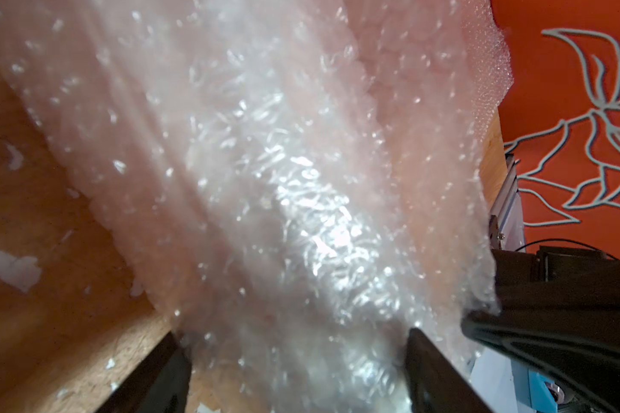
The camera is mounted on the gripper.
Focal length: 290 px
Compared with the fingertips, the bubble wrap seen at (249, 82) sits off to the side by 1.1 cm to the left.
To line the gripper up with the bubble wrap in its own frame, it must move 7.8 cm up.
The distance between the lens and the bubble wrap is 6.3 cm.
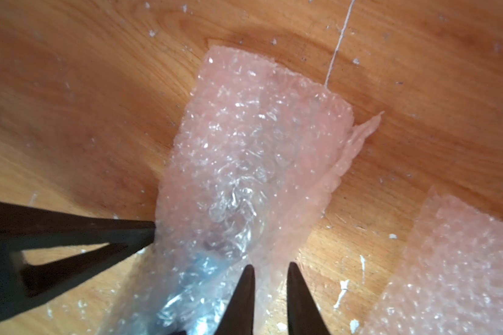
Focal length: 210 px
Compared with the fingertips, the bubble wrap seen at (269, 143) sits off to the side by 0.3 cm to the left.
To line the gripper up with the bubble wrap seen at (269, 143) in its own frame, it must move 3.9 cm up.
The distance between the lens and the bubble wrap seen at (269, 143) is 12.7 cm.
